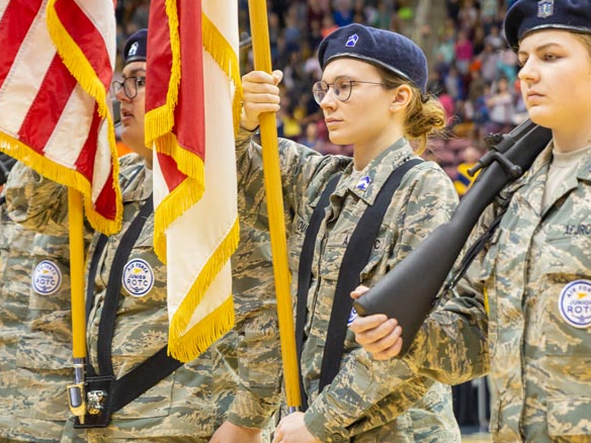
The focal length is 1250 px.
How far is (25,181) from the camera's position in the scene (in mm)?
4316

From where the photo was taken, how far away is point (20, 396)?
4.57m

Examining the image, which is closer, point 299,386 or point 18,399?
point 299,386

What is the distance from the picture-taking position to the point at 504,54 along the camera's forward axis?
22.2 metres

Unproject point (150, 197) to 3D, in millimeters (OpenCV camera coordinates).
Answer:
(-478, -79, 4146)

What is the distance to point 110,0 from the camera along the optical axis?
4376 mm

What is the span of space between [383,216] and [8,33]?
5.62ft

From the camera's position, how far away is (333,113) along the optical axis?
11.3 feet

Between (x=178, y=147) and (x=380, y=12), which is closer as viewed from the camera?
(x=178, y=147)

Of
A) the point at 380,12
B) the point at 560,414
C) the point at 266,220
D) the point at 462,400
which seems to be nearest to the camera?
the point at 560,414

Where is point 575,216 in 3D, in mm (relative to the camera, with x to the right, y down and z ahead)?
(590, -10, 2625)

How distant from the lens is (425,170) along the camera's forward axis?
335 cm

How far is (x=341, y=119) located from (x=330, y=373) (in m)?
0.71

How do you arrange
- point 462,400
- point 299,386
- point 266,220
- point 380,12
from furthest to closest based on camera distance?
point 380,12 > point 462,400 > point 266,220 > point 299,386

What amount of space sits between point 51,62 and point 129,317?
0.98 metres

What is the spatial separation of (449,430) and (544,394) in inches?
30.5

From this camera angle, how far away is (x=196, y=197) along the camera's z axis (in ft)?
11.5

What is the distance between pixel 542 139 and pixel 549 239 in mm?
391

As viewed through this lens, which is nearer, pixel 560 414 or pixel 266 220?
pixel 560 414

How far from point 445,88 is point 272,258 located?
19.5m

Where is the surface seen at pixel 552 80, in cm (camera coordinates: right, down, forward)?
(55, -30, 268)

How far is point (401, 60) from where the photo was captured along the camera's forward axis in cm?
349

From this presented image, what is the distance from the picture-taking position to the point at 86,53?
4.30 m
